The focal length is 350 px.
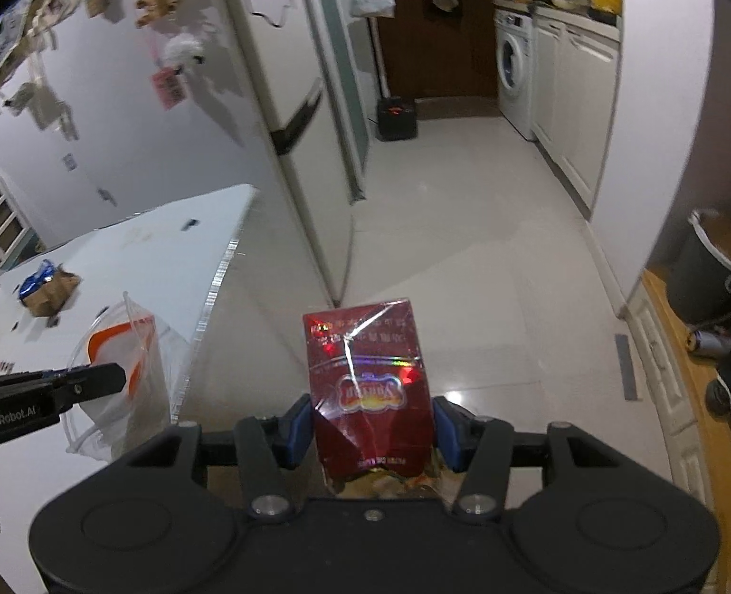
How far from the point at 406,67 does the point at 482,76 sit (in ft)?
2.041

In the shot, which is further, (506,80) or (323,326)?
(506,80)

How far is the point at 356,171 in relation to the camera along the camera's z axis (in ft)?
5.500

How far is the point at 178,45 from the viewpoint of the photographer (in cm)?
52.4

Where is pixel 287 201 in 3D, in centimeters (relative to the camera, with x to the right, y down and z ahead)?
(-21.4, -26.3, 93.3)

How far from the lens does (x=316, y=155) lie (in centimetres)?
110.8

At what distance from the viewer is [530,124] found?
184.7cm

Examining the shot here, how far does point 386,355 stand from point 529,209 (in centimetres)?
165.3

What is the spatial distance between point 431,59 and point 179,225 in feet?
8.724

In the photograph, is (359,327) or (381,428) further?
(359,327)

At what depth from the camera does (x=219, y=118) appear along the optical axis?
0.732m

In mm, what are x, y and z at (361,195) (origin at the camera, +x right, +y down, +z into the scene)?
(-24, -525, 1770)

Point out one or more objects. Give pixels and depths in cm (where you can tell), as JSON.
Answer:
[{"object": "white table", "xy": [170, 271], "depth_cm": 43.6}, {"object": "brown cardboard scrap", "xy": [53, 295]}, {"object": "crumpled red foil carton", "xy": [366, 380], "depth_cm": 13.0}, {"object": "fridge", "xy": [293, 129], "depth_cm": 87.2}, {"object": "white liner", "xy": [711, 246]}, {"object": "blue crushed can", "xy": [33, 280]}]

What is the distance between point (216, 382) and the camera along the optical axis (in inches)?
14.41

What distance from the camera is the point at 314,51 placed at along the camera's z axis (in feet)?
3.440

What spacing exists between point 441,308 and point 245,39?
1.058 meters

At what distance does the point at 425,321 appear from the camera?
123.9cm

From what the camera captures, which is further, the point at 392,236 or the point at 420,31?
the point at 420,31
